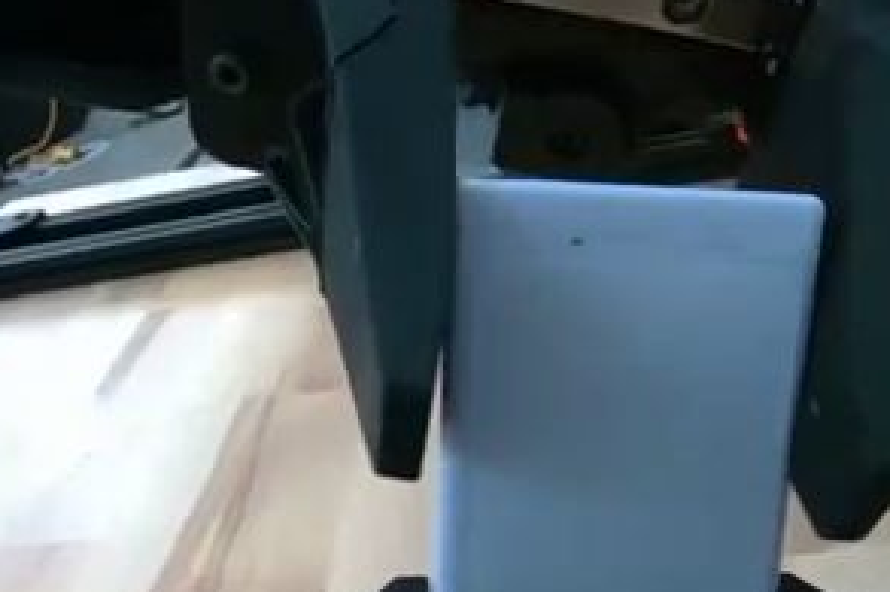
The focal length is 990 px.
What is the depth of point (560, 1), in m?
0.122
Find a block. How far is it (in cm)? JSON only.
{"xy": [615, 493], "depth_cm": 9.1}
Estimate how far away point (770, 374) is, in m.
0.089
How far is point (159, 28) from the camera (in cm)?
12.9
